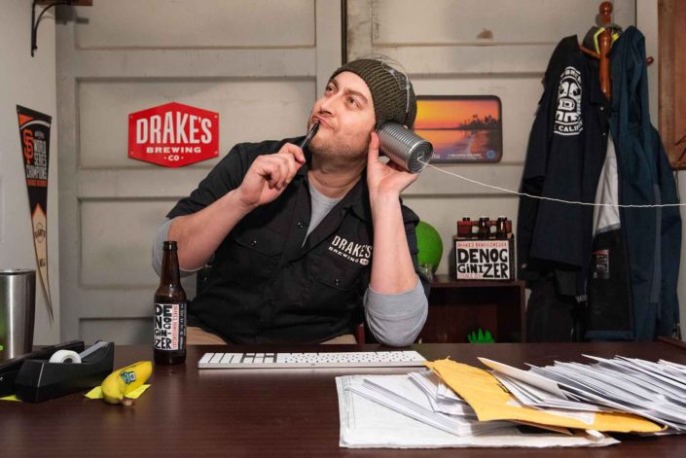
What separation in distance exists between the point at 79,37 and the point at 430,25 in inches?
59.6

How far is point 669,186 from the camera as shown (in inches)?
103

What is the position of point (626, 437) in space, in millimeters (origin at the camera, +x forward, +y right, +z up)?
(779, 336, -247)

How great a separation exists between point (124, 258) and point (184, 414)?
6.90ft

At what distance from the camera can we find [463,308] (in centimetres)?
281

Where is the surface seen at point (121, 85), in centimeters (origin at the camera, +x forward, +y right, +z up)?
(283, -96, 62)

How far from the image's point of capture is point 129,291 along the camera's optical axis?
9.22 ft

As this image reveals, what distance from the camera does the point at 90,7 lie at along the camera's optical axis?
2809 millimetres

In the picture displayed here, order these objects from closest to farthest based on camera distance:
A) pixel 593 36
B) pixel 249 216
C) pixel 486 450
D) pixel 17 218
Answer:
pixel 486 450, pixel 249 216, pixel 17 218, pixel 593 36

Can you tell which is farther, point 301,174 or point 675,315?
point 675,315

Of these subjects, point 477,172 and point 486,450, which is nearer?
point 486,450

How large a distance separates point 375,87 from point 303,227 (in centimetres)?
41

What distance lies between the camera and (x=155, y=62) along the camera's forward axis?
2803mm

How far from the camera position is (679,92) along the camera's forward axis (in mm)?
2732

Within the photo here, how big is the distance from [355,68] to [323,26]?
1.14m

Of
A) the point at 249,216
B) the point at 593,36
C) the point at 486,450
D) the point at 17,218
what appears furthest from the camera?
the point at 593,36

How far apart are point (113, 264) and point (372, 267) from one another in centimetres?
167

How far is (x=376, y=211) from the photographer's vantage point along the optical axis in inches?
61.7

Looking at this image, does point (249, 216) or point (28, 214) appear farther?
point (28, 214)

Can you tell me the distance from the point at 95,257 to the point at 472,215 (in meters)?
1.64

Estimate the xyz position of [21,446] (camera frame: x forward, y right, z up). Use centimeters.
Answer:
(74, -36, -25)

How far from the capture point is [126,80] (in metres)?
2.83

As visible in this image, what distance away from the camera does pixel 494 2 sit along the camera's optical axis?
112 inches
